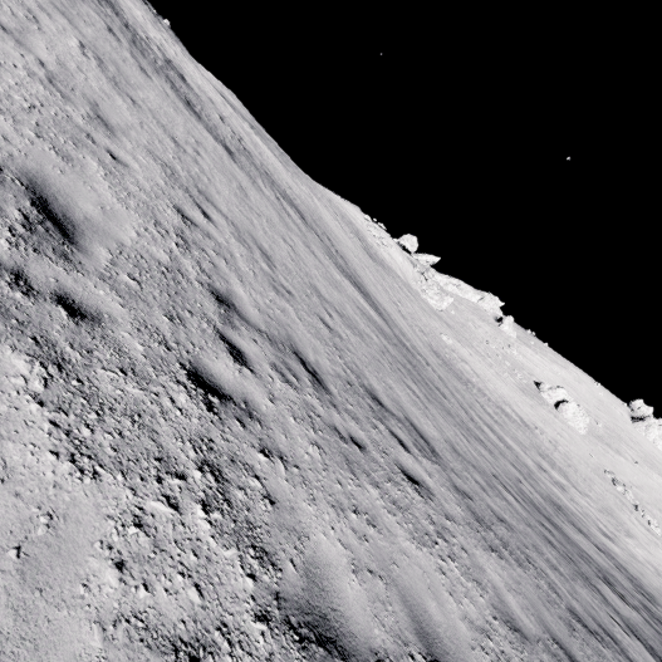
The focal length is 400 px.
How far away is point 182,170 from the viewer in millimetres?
8721

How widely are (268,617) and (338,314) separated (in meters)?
9.31

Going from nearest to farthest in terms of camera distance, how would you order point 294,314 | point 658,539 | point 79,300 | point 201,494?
point 201,494
point 79,300
point 294,314
point 658,539

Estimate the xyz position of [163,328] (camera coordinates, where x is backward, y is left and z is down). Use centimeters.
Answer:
(-407, 172, -3)

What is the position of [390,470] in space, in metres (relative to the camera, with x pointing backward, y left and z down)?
(-6.24, -0.88, 2.09)

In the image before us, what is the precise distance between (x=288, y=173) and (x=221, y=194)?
75.0 feet

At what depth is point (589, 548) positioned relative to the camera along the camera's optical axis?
1841 cm

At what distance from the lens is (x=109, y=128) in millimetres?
6831

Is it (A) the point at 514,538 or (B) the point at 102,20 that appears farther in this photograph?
(B) the point at 102,20

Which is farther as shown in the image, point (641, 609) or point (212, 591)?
point (641, 609)

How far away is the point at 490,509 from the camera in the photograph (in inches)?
372

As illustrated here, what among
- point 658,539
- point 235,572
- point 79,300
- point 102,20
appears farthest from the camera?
point 658,539

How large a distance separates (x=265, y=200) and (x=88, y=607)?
1405 cm

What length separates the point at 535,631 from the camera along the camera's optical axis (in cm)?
613

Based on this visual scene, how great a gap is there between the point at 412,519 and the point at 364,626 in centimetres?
240

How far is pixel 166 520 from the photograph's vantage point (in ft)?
8.44

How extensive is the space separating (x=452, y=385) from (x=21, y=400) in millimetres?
26638

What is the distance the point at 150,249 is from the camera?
5.09m

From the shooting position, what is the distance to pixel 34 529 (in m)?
1.96

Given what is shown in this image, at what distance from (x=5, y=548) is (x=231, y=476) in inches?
65.4

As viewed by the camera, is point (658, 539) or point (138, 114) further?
point (658, 539)

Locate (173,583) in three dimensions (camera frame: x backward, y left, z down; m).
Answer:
(-2.34, 0.90, 1.43)

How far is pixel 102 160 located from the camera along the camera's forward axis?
18.8 feet
